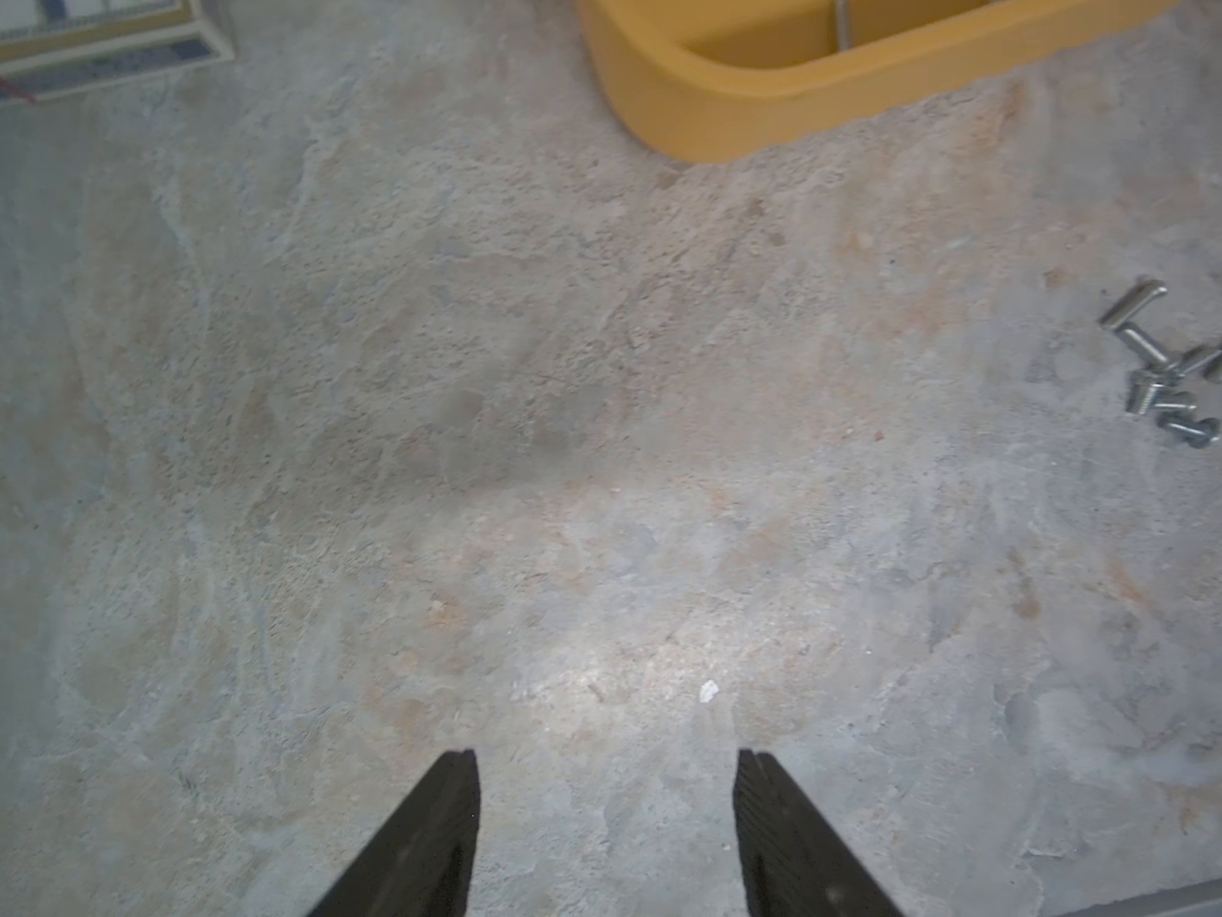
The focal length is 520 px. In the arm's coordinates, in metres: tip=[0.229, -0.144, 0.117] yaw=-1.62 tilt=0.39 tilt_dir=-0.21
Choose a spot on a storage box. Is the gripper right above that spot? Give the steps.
Storage box: pixel (1, 46)
Going straight down, the gripper lands at: (593, 590)
Gap right in the picture ≈ -0.178 m
Gap up in the picture ≈ 0.167 m
Picture right, in the arm's axes = (cos(yaw), sin(yaw)) = (cos(-1.62), sin(-1.62)) = (-0.049, -0.999)
Picture up, in the arm's axes = (-sin(yaw), cos(yaw)) = (0.999, -0.049)
Move = gap right * picture right + gap up * picture up = -0.178 * (-0.049, -0.999) + 0.167 * (0.999, -0.049) = (0.176, 0.170) m
New position = tip + move = (0.229, -0.144) + (0.176, 0.170) = (0.405, 0.026) m
Distance to move = sqrt(0.176^2 + 0.170^2) = 0.245 m
Lined up (within 0.02 m)? 0.245 >= 0.02, so no
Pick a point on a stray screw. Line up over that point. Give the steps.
Stray screw: pixel (1148, 291)
Going straight down, the gripper lands at: (593, 590)
Gap right in the picture ≈ 0.208 m
Gap up in the picture ≈ 0.106 m
Picture right, in the arm's axes = (cos(yaw), sin(yaw)) = (cos(-1.62), sin(-1.62)) = (-0.049, -0.999)
Picture up, in the arm's axes = (-sin(yaw), cos(yaw)) = (0.999, -0.049)
Move = gap right * picture right + gap up * picture up = 0.208 * (-0.049, -0.999) + 0.106 * (0.999, -0.049) = (0.096, -0.213) m
New position = tip + move = (0.229, -0.144) + (0.096, -0.213) = (0.325, -0.357) m
Distance to move = sqrt(0.096^2 + (-0.213)^2) = 0.234 m
Already lined up (within 0.02 m)? 0.234 >= 0.02, so no
